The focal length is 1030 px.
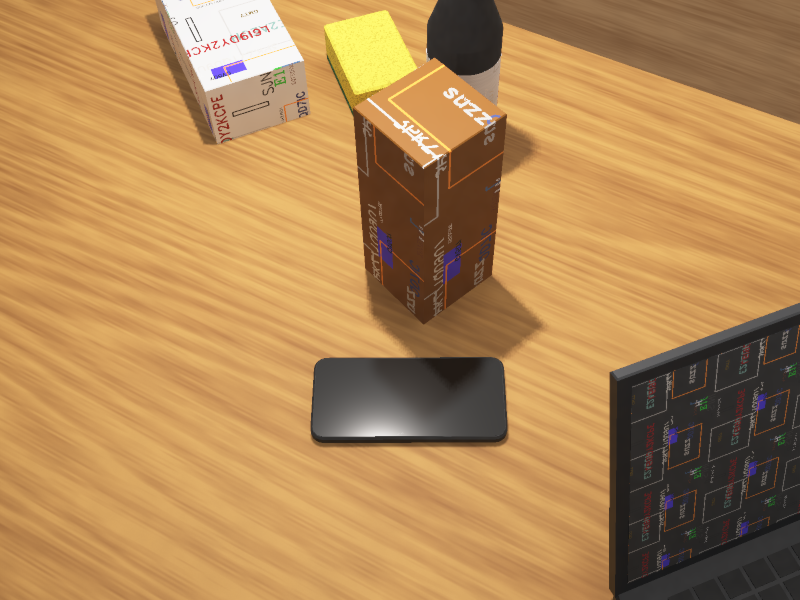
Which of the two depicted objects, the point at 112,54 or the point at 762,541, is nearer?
the point at 762,541

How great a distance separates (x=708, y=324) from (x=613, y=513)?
24.2 centimetres

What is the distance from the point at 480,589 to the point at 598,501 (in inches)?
4.20

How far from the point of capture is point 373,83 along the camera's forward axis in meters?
0.91

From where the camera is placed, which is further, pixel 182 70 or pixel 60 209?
pixel 182 70

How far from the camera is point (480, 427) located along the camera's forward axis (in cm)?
75.4

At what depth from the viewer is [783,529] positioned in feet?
2.30

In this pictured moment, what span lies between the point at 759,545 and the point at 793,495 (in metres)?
0.04

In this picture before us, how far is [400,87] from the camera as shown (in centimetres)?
70.4

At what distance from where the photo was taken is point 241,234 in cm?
87.0

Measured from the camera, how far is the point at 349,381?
30.63 inches

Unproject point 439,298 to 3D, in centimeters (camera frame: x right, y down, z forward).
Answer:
(3.1, -0.1, 80.3)

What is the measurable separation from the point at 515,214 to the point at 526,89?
151 millimetres

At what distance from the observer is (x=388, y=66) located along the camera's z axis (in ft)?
3.03

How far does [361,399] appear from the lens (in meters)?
0.77

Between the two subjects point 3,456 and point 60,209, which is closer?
point 3,456

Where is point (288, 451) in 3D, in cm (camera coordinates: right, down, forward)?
(-8.2, 11.1, 75.5)
